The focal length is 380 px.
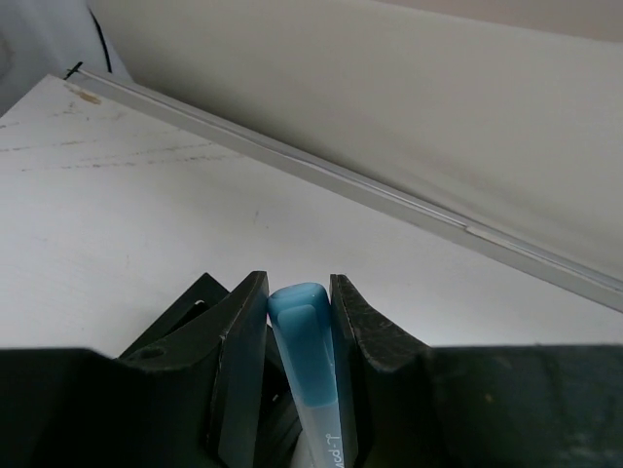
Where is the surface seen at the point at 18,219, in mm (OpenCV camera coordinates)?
(-285, -19, 363)

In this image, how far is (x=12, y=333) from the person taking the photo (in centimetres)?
32.1

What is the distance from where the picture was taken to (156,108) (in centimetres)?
45.8

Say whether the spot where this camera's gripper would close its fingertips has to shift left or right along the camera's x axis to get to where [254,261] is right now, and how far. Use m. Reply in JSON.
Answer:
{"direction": "left", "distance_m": 0.054}

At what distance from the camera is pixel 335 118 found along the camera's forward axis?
16.76 inches

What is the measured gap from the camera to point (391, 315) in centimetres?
38.5

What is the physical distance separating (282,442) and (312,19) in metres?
0.33

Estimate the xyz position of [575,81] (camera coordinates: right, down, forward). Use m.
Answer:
(0.198, -0.120, 0.286)

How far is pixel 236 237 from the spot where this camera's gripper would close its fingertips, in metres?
0.26

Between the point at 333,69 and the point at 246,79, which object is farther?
the point at 246,79

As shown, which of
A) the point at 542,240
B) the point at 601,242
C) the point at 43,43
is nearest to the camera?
the point at 601,242

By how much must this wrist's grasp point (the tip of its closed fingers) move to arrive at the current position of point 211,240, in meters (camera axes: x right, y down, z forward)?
(-0.098, -0.015, 0.238)

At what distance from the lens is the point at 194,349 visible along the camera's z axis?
0.08 m

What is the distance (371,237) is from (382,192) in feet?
0.23

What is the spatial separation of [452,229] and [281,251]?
206mm

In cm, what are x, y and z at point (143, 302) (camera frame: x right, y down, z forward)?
(-15.7, 5.8, 35.0)

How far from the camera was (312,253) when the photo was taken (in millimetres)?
399

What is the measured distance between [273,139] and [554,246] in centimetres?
36.7

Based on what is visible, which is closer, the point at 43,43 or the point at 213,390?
the point at 213,390

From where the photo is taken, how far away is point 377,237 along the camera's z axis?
421 mm

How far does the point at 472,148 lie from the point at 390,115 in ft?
0.29

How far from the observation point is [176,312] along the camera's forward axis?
22.5 cm

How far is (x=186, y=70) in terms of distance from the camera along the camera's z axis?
0.47 meters

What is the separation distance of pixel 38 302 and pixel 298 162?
0.974 ft

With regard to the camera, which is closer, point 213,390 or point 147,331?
point 213,390

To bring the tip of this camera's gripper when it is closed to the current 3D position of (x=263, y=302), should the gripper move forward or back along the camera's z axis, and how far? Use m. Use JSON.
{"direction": "back", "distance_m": 0.024}

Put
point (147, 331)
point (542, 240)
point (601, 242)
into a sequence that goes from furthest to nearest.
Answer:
point (542, 240) > point (601, 242) > point (147, 331)
